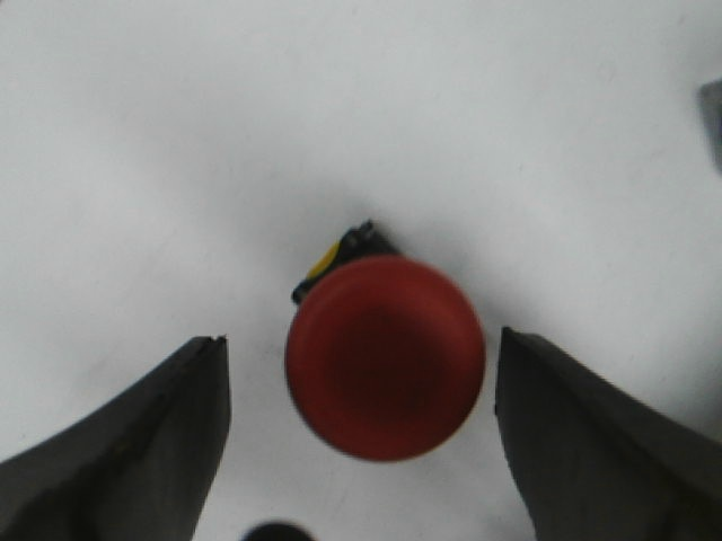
Query: Verify: the round red mushroom-head button near (385, 355) has smaller depth from the camera than the surface at (75, 159). (yes/no)
Result: yes
Query: If I'm looking through this camera, how far away is the surface at (658, 473)? No need to be exact.
Result: ~7 centimetres
Query: From where this photo was taken, how far away is the surface at (398, 260)? No need to be exact.
Result: ~10 centimetres
Query: I want the one farther from the camera, the surface at (305, 369) or the surface at (681, 459).
Result: the surface at (305, 369)
